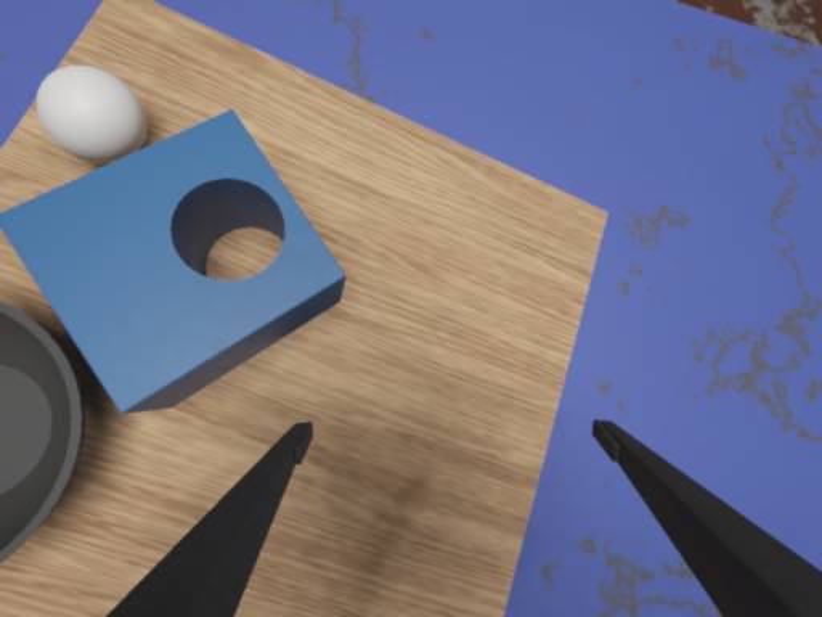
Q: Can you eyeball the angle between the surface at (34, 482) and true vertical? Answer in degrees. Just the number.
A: 46
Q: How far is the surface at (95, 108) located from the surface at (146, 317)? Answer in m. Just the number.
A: 0.096
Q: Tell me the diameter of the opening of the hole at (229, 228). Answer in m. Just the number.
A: 0.041
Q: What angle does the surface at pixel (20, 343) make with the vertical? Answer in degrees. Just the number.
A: 40
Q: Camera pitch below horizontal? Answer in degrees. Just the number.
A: 74
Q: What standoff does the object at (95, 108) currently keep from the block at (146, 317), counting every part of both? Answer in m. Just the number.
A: 0.025
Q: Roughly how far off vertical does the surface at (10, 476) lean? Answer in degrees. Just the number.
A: 88
